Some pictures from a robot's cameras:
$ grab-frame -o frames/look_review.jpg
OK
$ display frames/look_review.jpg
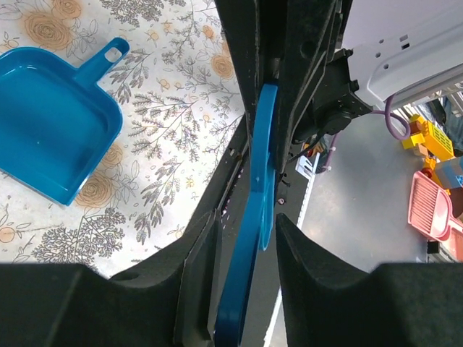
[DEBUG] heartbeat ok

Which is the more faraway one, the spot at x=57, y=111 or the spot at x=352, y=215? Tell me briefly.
I think the spot at x=352, y=215.
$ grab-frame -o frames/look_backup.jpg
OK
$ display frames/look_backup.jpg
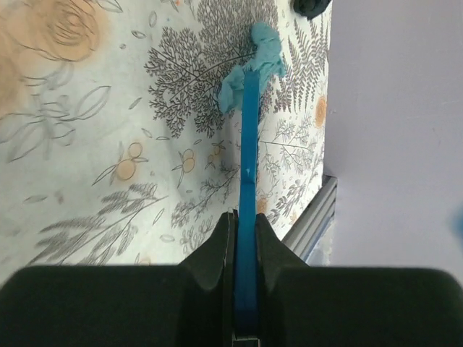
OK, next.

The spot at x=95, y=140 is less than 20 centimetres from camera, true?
Yep.
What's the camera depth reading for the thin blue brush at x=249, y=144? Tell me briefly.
About 15.2 centimetres from the camera.
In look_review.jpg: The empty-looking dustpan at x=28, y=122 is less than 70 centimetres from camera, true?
Yep.
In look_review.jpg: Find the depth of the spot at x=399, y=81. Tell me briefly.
I'd say 34.1 centimetres.
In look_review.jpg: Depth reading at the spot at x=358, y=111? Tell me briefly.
Maybe 39.4 centimetres.
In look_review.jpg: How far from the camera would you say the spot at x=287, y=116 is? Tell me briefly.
It's about 17.0 centimetres away.
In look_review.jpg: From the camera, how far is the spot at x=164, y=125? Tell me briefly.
That's 38.5 centimetres.
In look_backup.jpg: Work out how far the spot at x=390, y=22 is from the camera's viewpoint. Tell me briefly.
Close to 39.5 centimetres.
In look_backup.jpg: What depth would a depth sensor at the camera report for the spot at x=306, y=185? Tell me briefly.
It's about 40.7 centimetres away.
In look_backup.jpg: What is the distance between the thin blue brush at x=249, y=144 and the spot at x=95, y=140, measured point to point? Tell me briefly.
approx 7.0 centimetres
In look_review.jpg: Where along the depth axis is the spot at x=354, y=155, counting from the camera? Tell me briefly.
Close to 60.3 centimetres.
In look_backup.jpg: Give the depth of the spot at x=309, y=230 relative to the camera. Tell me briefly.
Maybe 45.6 centimetres.
